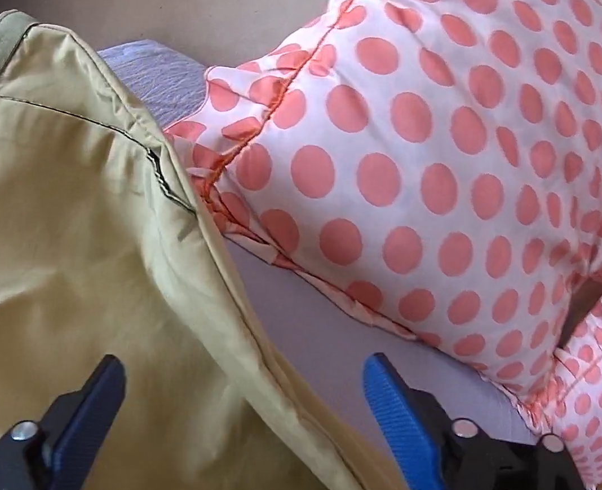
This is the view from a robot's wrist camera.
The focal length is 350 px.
the point at <204, 297> camera distance: 12.2 centimetres
measured depth of the point at <410, 156>: 18.9 centimetres
the point at <56, 410> depth value: 6.3 centimetres
greater camera distance (the point at <228, 319>, the lilac bed sheet located at <304, 307>): The lilac bed sheet located at <304, 307>
depth at the point at <323, 0>: 28.9 centimetres
dist the point at <56, 410> to the lilac bed sheet located at <304, 307>: 15.6 centimetres
